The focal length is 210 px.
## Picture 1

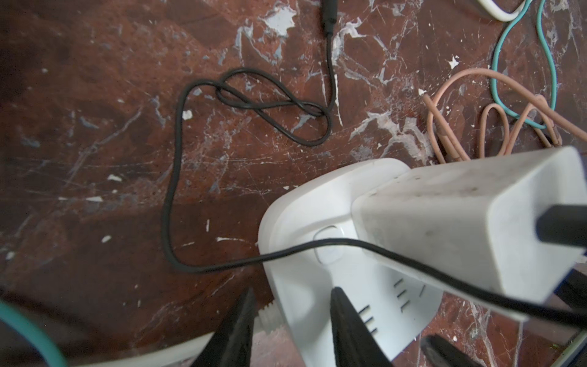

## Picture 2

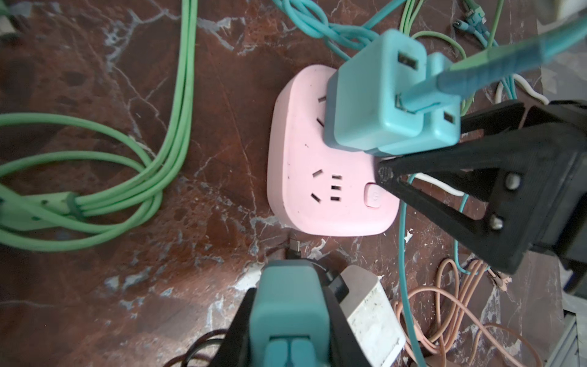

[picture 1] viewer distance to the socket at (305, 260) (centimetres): 9.4
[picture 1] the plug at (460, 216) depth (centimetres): 5.6
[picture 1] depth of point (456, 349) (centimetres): 7.8
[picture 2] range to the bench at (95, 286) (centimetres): 10.1
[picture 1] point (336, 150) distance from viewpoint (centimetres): 13.6
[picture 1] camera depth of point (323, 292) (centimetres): 9.7
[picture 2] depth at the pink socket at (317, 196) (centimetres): 12.2
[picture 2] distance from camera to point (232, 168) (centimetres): 13.0
